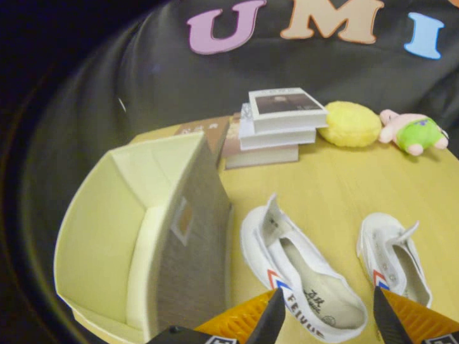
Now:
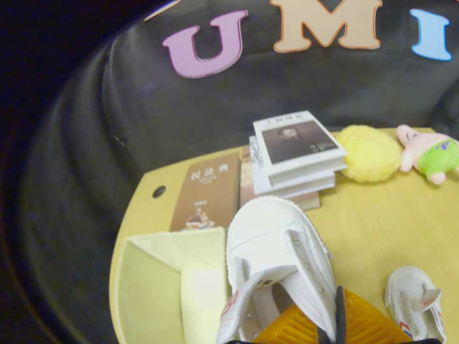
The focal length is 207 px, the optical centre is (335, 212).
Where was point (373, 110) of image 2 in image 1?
[360, 97]
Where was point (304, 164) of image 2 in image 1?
[288, 115]
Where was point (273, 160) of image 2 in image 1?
[261, 112]
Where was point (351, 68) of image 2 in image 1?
[346, 58]
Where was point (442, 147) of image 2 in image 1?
[421, 123]
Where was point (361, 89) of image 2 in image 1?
[352, 78]
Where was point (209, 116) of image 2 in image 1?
[210, 88]
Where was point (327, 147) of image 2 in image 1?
[312, 108]
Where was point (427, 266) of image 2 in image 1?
[403, 222]
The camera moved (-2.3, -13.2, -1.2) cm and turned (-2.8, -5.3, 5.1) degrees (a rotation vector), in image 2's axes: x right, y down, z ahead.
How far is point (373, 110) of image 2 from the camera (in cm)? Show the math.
In image 1: (360, 97)
Lens distortion: too large to triangulate
Estimated depth ≈ 72.0 cm
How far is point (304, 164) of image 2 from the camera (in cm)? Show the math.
In image 1: (288, 115)
Lens distortion: too large to triangulate
Estimated depth ≈ 38.8 cm
